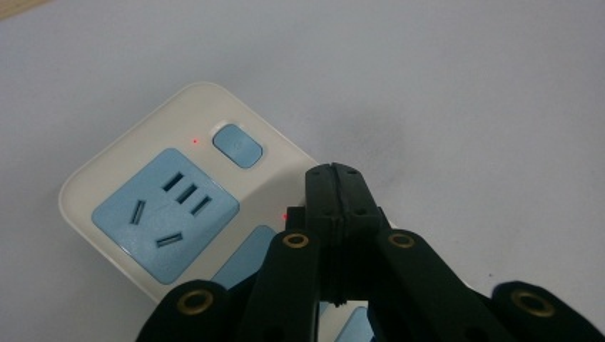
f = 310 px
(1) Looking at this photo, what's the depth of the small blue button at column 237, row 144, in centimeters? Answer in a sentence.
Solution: The z-distance from the camera to the small blue button at column 237, row 144 is 11.6 cm.
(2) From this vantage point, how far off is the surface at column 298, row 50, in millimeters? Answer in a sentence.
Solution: Looking through the camera, the surface at column 298, row 50 is about 176 mm away.
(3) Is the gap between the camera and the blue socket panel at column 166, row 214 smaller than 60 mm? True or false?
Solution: false
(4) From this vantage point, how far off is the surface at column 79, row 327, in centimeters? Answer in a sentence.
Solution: From the lens, the surface at column 79, row 327 is about 10.9 cm away.
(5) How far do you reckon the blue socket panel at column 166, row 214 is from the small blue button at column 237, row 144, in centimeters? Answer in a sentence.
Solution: Measured in 3D, the distance from the blue socket panel at column 166, row 214 to the small blue button at column 237, row 144 is 3.5 cm.
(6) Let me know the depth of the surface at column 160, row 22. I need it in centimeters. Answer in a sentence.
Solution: The surface at column 160, row 22 is at a depth of 16.4 cm.
